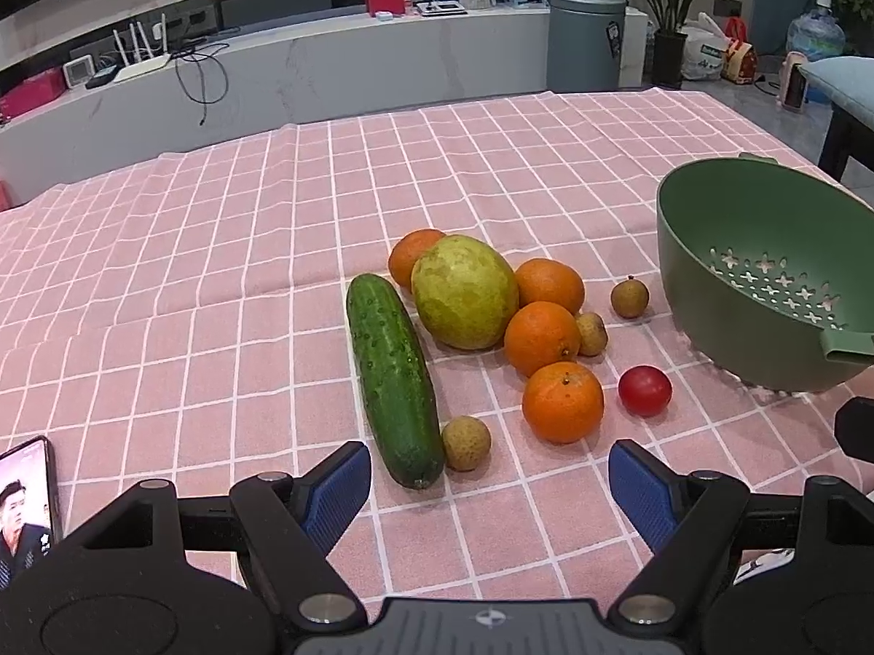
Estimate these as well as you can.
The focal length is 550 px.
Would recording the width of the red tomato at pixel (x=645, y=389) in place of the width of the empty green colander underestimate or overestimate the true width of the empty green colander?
Underestimate

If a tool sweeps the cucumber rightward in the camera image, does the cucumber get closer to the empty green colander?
Yes

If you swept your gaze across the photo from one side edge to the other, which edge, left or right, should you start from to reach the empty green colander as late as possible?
Left

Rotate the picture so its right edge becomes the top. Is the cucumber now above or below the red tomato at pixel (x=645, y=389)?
Below

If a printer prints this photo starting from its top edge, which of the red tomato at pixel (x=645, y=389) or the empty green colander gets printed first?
The empty green colander

